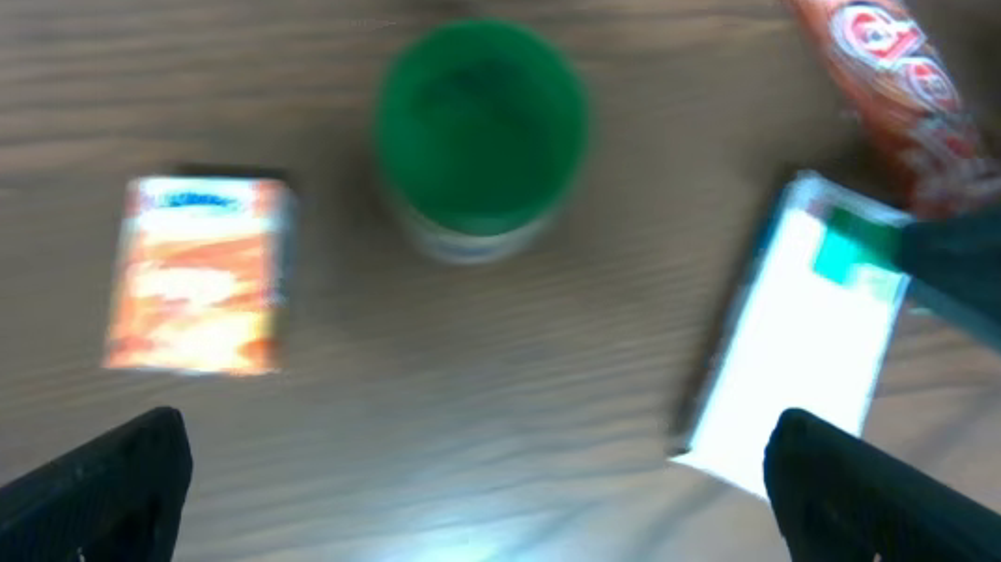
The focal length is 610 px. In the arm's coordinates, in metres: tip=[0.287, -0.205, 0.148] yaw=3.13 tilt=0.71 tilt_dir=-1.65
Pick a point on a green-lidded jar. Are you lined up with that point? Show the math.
Green-lidded jar: at (482, 107)
Going straight down, the gripper lands at: (447, 405)
Gap right in the image ≈ 0.007 m
Gap up in the image ≈ 0.091 m
Image right, in the arm's axes = (cos(yaw), sin(yaw)) = (cos(3.13), sin(3.13)) = (-1.000, 0.012)
Image up, in the arm's axes = (-sin(yaw), cos(yaw)) = (-0.012, -1.000)
Move = gap right × image right + gap up × image up = 0.007 × (-1.000, 0.012) + 0.091 × (-0.012, -1.000) = (-0.008, -0.091) m
New position = tip + move = (0.287, -0.205) + (-0.008, -0.091) = (0.279, -0.296) m
Length of the move = √((-0.008)² + (-0.091)²) = 0.091 m
Lined up (within 0.02 m)? 0.091 ≥ 0.02, so no
